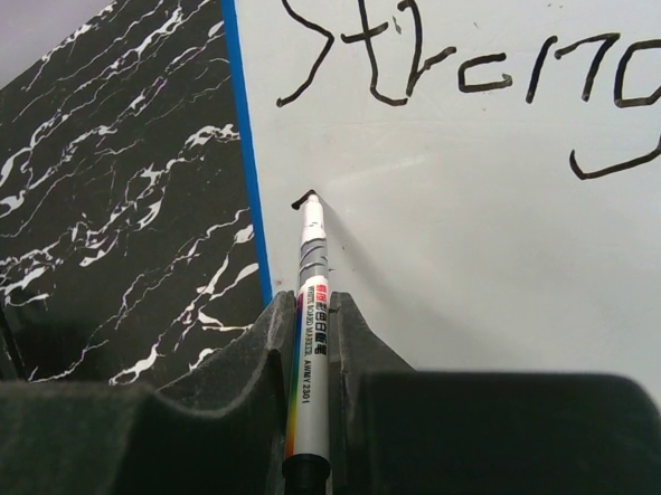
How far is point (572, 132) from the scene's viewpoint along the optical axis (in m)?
0.152

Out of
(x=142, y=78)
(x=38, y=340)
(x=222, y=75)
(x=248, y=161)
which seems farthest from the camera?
(x=142, y=78)

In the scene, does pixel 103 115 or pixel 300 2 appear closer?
pixel 300 2

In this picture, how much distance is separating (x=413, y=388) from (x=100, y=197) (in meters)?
0.416

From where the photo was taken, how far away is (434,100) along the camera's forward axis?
16.7 cm

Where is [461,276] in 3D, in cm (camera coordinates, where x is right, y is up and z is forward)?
(5.4, -1.2, 20.1)

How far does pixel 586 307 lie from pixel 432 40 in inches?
4.49

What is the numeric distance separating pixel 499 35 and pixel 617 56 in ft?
0.112

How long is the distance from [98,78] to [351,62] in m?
0.384

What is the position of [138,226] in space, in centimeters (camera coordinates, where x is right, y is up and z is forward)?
(-14.8, 1.6, 37.4)

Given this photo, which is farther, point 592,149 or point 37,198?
point 37,198

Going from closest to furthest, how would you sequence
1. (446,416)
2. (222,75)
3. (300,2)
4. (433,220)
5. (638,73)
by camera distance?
(446,416), (638,73), (300,2), (433,220), (222,75)

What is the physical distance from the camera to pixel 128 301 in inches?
13.68

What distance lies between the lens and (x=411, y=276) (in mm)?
212

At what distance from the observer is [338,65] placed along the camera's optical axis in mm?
176

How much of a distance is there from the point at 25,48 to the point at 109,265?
1.064 ft

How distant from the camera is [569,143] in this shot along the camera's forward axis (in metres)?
0.154

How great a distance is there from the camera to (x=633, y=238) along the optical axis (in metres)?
0.161

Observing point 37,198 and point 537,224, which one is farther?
point 37,198

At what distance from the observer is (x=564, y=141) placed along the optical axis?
155 mm

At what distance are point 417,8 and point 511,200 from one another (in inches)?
2.88

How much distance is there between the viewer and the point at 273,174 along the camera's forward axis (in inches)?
8.45

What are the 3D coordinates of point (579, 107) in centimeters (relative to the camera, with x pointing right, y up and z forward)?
(7.7, 4.3, 14.8)
